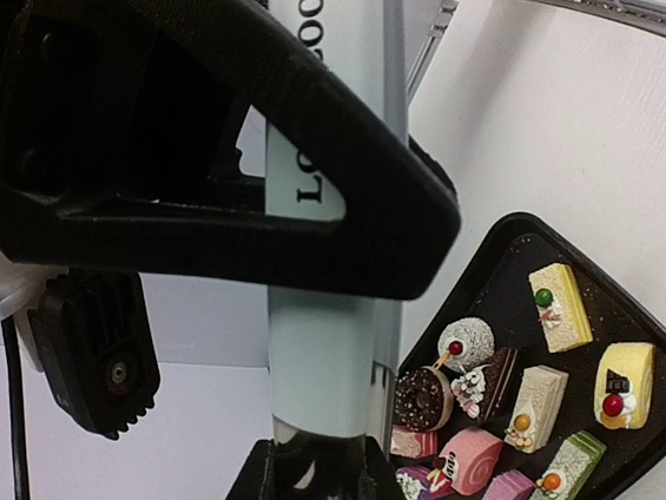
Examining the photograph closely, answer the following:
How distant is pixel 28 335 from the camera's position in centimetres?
9.6

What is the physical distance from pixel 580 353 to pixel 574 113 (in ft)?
0.68

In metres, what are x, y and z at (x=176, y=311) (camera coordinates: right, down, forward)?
(-0.263, 0.105, 0.637)

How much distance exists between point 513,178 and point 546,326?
0.15 metres

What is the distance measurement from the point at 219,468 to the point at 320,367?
594 millimetres

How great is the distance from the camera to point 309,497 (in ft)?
0.26

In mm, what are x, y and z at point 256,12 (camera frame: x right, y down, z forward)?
(-10, -31, 45)

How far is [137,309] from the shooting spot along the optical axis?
121mm

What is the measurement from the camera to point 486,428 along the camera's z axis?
1.114 feet

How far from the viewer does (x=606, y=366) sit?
0.22 meters

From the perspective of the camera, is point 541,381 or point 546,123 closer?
point 541,381

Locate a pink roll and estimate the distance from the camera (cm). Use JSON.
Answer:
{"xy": [473, 459], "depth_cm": 30.0}

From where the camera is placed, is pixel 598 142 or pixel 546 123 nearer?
pixel 598 142

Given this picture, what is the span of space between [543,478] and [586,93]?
12.55 inches

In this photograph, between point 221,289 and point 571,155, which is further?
point 221,289

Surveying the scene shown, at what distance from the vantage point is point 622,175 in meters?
0.26

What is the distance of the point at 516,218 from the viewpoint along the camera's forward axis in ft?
1.07

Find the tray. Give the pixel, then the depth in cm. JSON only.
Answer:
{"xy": [508, 269], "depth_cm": 35.2}

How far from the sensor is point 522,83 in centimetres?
35.3
